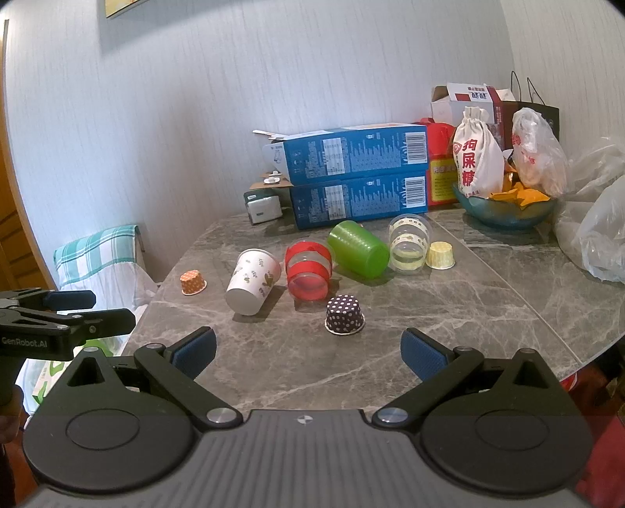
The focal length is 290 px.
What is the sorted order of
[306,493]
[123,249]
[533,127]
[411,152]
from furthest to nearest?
[123,249] → [411,152] → [533,127] → [306,493]

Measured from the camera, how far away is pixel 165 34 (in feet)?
2.012

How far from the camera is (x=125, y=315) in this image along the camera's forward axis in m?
0.171

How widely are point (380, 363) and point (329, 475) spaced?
0.870 ft

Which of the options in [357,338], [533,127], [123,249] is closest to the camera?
[357,338]

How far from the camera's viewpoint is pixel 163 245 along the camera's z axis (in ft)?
3.040

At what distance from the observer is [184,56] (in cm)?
66.2

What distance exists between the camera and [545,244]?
0.414 m

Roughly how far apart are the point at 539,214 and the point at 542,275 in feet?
0.453

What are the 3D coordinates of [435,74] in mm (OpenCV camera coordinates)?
(395, -596, 720)

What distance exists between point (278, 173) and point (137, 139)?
504 millimetres

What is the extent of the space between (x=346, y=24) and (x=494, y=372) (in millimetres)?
940

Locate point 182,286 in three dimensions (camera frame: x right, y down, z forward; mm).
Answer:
(-230, 43, 484)

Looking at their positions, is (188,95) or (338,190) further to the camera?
(188,95)

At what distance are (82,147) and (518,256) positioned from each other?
1285mm

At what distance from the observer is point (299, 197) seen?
0.623 meters

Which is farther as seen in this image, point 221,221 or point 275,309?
point 221,221

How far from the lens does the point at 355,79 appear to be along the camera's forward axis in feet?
2.406

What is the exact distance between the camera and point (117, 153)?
2.538 ft

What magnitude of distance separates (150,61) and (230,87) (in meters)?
0.301

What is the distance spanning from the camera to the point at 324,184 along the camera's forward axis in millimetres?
609

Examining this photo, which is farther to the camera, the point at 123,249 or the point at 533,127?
the point at 123,249

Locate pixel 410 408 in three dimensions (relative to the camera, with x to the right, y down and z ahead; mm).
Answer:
(23, 34, 59)
